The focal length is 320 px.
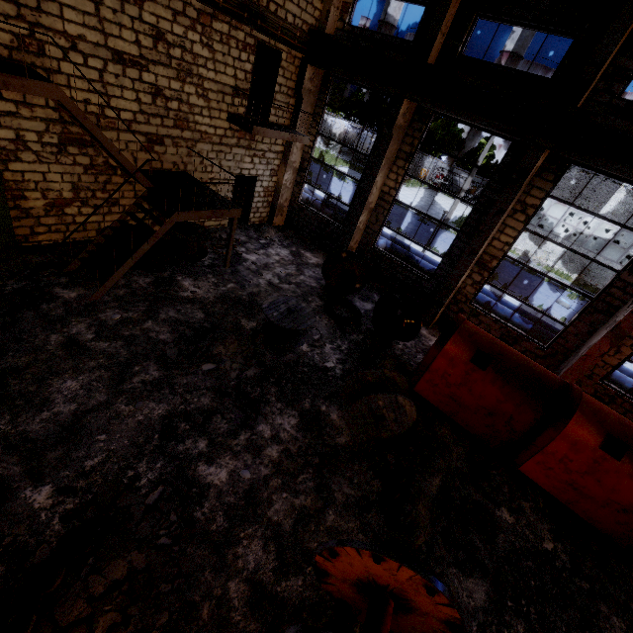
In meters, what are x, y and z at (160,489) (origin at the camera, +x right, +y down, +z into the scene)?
(-2.52, 2.80, 5.13)

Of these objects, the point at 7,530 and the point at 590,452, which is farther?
the point at 590,452

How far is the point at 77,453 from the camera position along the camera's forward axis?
5.19 meters

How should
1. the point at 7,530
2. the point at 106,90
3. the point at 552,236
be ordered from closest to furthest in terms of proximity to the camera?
the point at 7,530
the point at 106,90
the point at 552,236

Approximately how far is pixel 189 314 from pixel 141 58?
22.5 ft

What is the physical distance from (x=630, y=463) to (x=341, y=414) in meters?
6.02

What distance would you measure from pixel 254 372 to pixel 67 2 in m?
9.11

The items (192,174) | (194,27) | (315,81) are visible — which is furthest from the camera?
(315,81)

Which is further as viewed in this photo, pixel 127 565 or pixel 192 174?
pixel 192 174

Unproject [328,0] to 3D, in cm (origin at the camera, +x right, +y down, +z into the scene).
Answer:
(44, -1118, 1120)

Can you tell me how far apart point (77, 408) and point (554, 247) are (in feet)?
116

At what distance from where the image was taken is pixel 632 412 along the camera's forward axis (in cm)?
980

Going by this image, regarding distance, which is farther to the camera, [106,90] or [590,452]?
[106,90]

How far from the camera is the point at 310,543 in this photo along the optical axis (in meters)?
5.17

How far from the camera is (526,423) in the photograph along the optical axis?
736 centimetres

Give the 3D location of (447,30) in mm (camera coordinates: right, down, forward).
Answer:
(4057, -8863, 9797)

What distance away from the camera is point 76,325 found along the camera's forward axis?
720 centimetres

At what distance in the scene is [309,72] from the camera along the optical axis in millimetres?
12070

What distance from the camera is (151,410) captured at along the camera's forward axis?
20.1 ft

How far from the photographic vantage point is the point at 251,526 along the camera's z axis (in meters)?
5.14

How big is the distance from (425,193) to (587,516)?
42627 millimetres

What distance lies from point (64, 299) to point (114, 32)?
260 inches

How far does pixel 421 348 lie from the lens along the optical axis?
10992 millimetres
